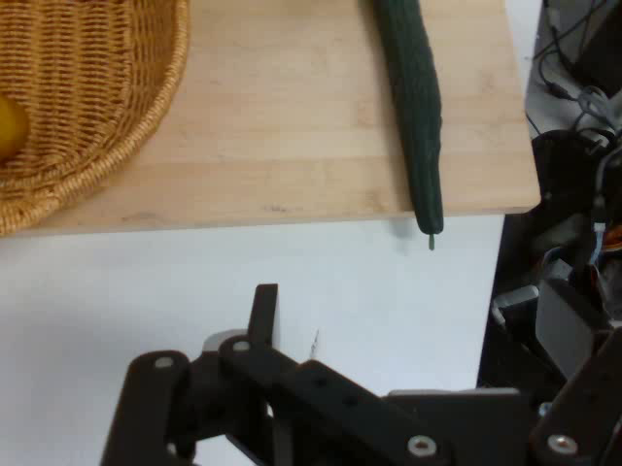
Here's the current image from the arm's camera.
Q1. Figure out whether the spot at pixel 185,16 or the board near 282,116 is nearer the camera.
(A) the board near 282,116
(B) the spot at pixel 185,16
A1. (B)

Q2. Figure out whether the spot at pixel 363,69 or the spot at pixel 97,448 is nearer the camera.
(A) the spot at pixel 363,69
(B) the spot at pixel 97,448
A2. (B)

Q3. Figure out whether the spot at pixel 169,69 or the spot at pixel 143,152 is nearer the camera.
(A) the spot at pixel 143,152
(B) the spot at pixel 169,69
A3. (B)

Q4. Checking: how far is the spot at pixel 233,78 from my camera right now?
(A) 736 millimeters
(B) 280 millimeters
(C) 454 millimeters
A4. (C)

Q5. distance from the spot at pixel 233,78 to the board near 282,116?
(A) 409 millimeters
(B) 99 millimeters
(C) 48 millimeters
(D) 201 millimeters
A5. (C)

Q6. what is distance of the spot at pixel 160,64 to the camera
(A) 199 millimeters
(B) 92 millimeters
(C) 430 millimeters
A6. (C)

